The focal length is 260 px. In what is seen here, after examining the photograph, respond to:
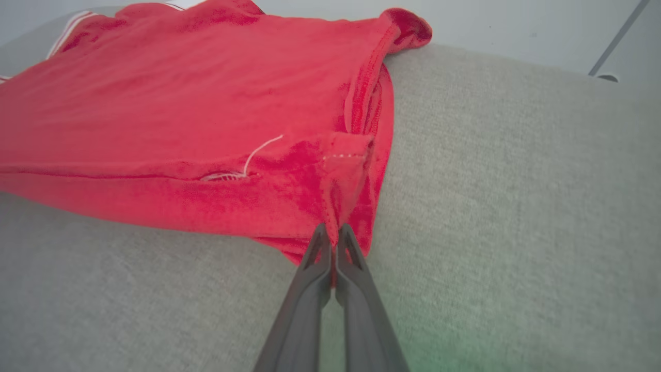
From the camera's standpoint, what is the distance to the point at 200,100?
0.19 metres

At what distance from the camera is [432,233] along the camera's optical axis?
135 millimetres

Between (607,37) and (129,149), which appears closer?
(129,149)

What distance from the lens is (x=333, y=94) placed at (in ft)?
0.60

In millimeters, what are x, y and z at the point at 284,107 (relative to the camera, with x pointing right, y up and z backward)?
(-31, 54, -179)

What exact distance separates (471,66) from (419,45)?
0.05 meters

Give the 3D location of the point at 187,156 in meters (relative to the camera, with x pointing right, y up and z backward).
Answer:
(-0.088, 0.017, -0.158)

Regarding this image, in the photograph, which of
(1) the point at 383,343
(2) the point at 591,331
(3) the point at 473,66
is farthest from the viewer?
(3) the point at 473,66

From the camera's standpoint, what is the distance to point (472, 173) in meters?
0.15

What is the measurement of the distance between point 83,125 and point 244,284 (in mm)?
177

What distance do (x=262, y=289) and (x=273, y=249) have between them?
0.02 m

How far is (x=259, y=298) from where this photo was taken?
0.407 ft

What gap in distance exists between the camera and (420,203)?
145 mm

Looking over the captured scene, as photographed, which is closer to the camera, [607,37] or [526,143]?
[526,143]

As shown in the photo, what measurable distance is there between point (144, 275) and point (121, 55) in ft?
0.76

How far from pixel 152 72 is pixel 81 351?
0.681ft

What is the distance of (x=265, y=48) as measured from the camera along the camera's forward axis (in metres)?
0.23

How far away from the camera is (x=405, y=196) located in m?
0.15

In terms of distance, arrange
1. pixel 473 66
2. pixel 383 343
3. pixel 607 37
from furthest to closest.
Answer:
pixel 607 37 > pixel 473 66 > pixel 383 343

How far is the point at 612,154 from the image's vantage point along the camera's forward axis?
164 mm

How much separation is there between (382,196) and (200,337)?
4.60 inches

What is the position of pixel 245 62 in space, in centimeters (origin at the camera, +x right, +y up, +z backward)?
(-7.3, 10.7, -22.1)

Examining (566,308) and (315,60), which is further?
(315,60)
